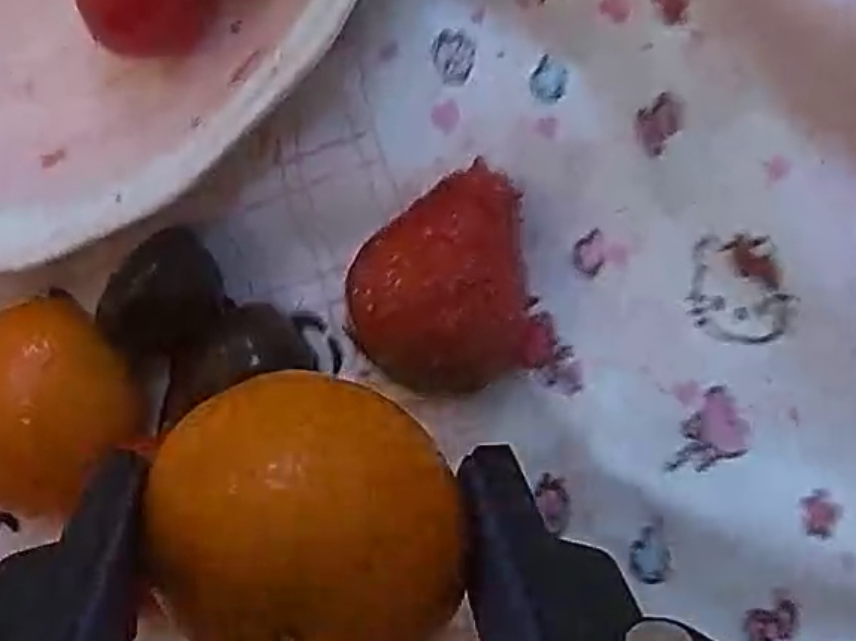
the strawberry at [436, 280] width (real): 2.8cm
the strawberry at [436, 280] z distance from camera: 13.9cm
